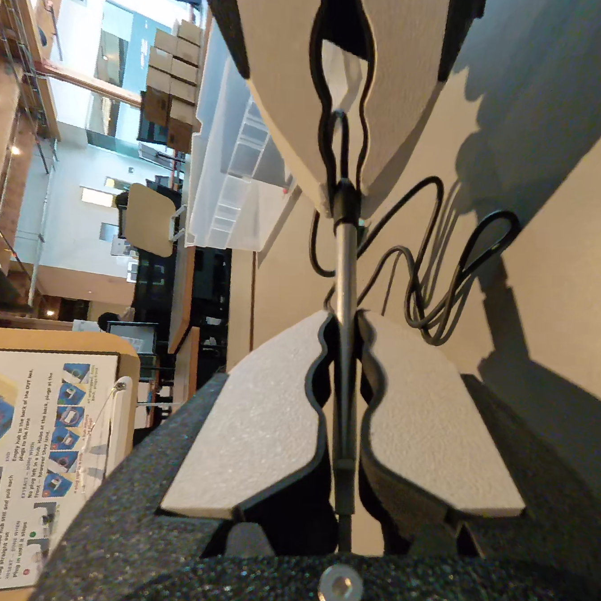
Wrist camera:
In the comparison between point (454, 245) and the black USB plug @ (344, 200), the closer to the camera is the black USB plug @ (344, 200).
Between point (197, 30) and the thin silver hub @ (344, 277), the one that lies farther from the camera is point (197, 30).
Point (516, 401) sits 138 mm from the camera.
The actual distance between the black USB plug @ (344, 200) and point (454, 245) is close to 82 mm.
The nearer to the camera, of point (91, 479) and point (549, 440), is point (549, 440).
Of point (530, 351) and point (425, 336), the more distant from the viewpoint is point (425, 336).
